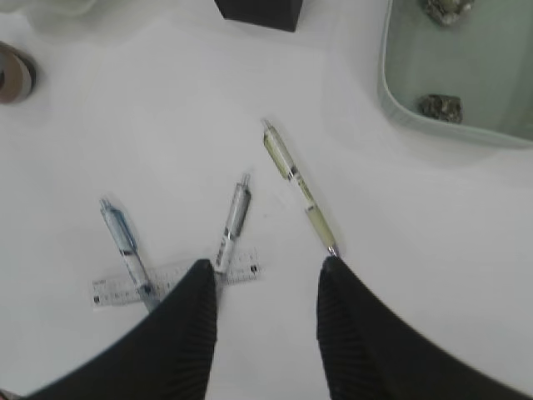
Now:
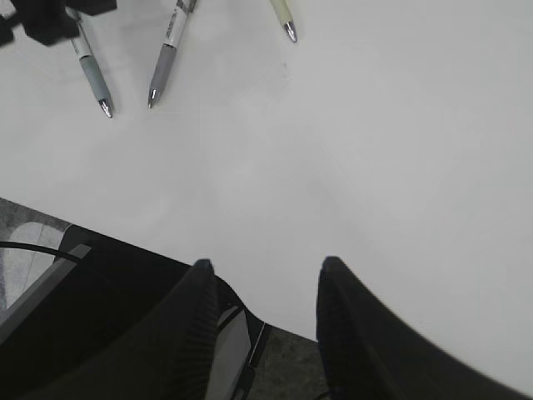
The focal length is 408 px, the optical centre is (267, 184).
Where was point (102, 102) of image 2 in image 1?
hidden
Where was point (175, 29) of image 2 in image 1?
[224, 256]
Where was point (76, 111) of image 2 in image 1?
hidden
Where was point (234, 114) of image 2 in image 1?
[286, 332]
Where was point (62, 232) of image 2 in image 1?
hidden
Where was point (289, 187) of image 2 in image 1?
out of view
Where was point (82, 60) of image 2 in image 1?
[139, 289]
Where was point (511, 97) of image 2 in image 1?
out of view
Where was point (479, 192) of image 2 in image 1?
out of view
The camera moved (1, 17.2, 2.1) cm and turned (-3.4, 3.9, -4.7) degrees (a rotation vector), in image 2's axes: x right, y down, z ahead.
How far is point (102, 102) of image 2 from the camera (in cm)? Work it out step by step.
Same point in image 1: hidden, so can't triangulate
Depth ≈ 35.3 cm
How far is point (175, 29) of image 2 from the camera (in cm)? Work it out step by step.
Same point in image 1: (224, 256)
Lens distortion: small
With the camera's turn undone = (224, 256) rotated by (3.4, -3.9, 4.7) degrees = (191, 227)
Parallax in y = 227 − 29 = 198 px
Pixels from centre = 227 − 184 = 43 px
Depth = (focal length × move down − pixels from centre × move ahead) / parallax = (408 × 17.2 − 43 × 2.1) / 198 = (7017.6 − 90.3) / 198 = 6927.3 / 198 = 35.0 cm
